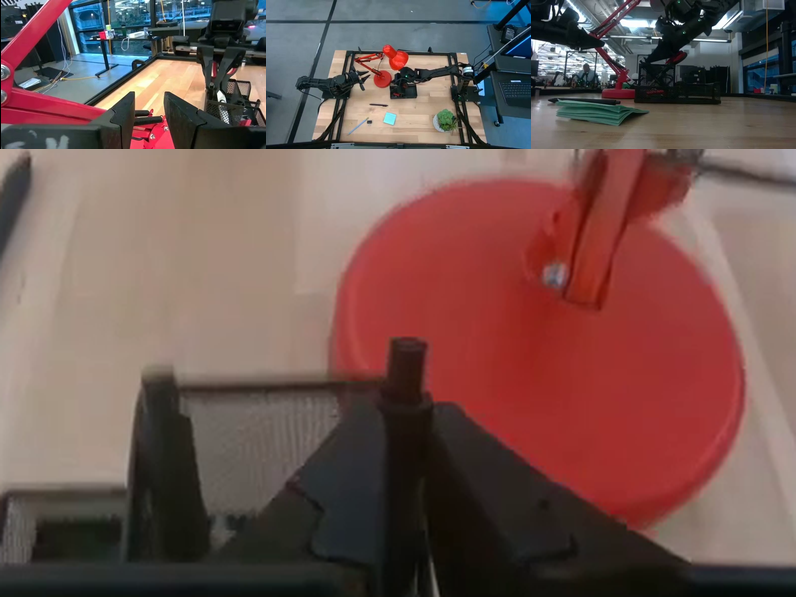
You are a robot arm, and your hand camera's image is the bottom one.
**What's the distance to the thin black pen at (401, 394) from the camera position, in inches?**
Somewhere near 3.9 in.

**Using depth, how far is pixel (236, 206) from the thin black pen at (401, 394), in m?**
It's about 0.203 m.

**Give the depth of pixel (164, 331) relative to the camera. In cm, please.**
24.2 cm.

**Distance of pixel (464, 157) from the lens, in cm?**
30.5 cm.

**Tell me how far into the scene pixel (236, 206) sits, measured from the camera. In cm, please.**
About 27.5 cm.

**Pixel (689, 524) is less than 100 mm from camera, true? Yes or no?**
No.

